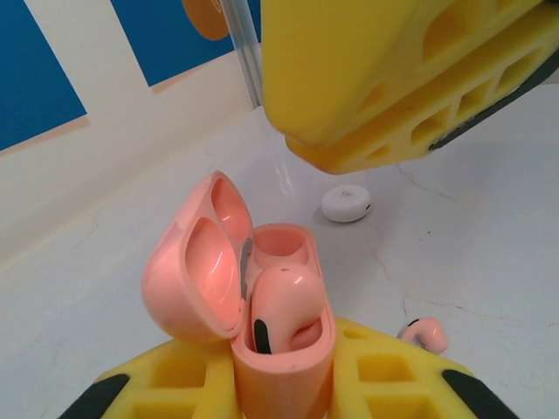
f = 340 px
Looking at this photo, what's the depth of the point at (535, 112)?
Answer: approximately 427 mm
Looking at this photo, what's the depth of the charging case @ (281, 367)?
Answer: approximately 66 mm
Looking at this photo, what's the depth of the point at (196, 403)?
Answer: approximately 59 mm
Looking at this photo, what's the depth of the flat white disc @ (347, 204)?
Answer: approximately 329 mm
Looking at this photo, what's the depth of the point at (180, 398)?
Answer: approximately 60 mm
